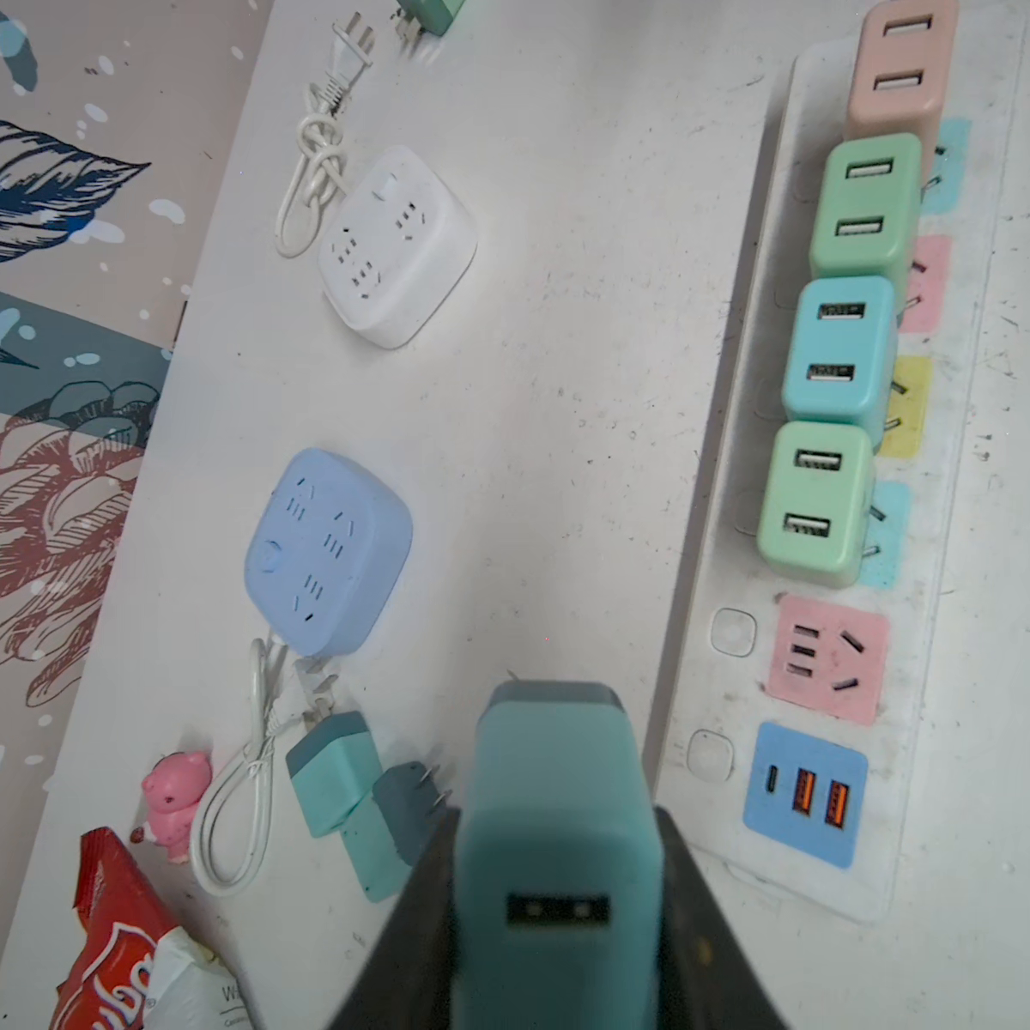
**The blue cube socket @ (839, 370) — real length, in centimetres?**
4.1 centimetres.

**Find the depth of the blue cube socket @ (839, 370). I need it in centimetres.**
17.0 centimetres.

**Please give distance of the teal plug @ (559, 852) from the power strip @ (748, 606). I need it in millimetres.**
159 millimetres.

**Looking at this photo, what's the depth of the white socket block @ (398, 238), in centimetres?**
34.5 centimetres.

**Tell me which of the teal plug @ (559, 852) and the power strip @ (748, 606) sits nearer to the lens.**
The teal plug.

